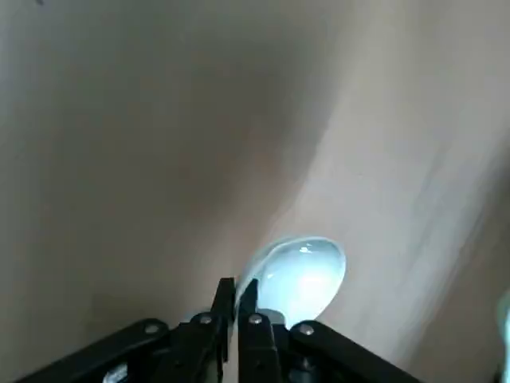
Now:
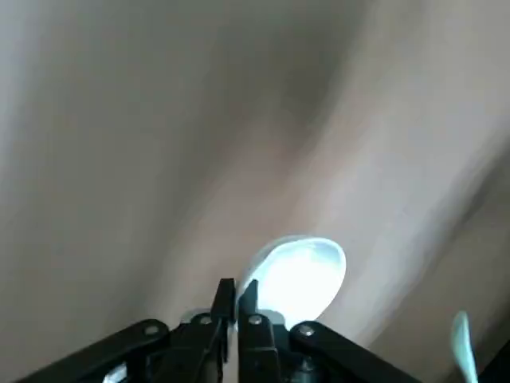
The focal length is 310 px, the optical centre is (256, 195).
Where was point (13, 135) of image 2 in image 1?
[24, 175]
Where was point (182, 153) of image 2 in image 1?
[202, 174]
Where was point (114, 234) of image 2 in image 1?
[137, 268]
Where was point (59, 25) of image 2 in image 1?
[63, 54]
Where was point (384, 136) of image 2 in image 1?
[407, 131]
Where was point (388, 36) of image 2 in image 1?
[402, 27]
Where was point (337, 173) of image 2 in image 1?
[363, 176]
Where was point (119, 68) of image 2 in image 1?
[129, 91]
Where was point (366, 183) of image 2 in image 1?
[393, 183]
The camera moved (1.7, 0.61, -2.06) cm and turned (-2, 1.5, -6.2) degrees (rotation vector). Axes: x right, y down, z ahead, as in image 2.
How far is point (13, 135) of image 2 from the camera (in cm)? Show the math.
Same point in image 1: (24, 175)
Lens distortion: small
Corrected for the turn = (24, 175) rotated by (2, -1.5, 6.2) degrees = (14, 138)
Disparity in y = 138 - 135 = 3 px, too small to triangulate
Estimated depth ~ 23.4 cm
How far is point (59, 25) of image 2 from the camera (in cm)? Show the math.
Same point in image 1: (63, 54)
Lens distortion: small
Corrected for the turn = (63, 54) rotated by (2, -1.5, 6.2) degrees = (66, 17)
Disparity in y = 17 - 25 = -8 px, too small to triangulate
Estimated depth ~ 21.9 cm
